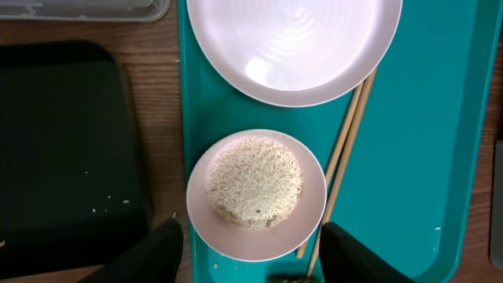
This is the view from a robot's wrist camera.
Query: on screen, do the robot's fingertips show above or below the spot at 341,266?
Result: above
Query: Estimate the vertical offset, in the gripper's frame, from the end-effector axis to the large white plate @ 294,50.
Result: up by 4.4 centimetres
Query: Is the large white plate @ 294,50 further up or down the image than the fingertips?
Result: up
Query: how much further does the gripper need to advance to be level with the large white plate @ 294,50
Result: 18.1 centimetres
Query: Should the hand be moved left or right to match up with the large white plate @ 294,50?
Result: right
